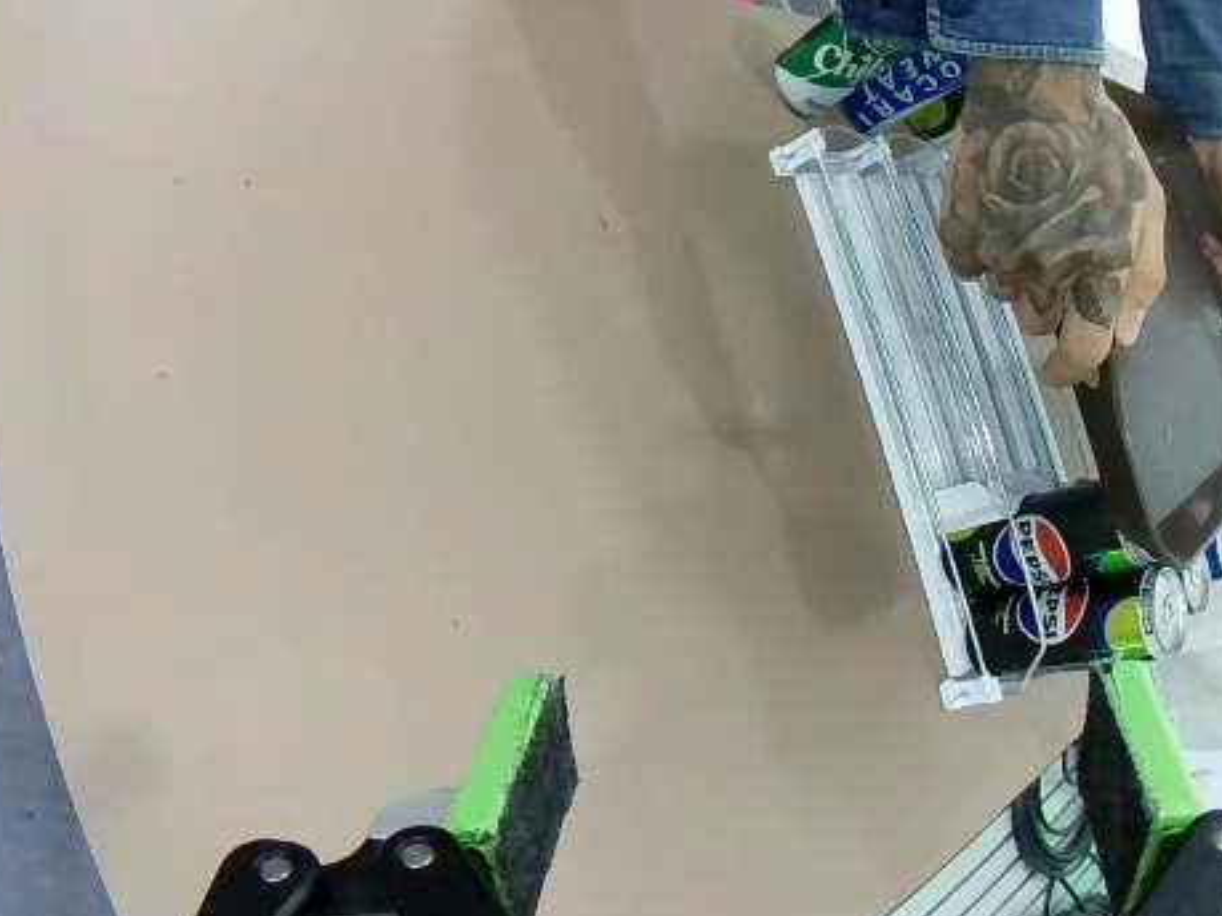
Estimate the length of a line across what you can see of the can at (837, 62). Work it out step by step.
Physical span: about 4.6 cm
Edge pixels: (812, 30), (854, 85)
Apparent span = sqrt((854 - 812)^2 + (85 - 30)^2) = 69 px
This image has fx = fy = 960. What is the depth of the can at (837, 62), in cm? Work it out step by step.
Depth = focal length * physical span / apparent span = 960 * 4.6 / 69 = 64.0 cm
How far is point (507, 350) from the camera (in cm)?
44.5
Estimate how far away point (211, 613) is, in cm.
32.7
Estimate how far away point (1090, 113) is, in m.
0.373
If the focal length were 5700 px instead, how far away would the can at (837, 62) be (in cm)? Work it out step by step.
Depth = focal length * physical span / apparent span = 5700 * 4.6 / 69 = 380.0 cm
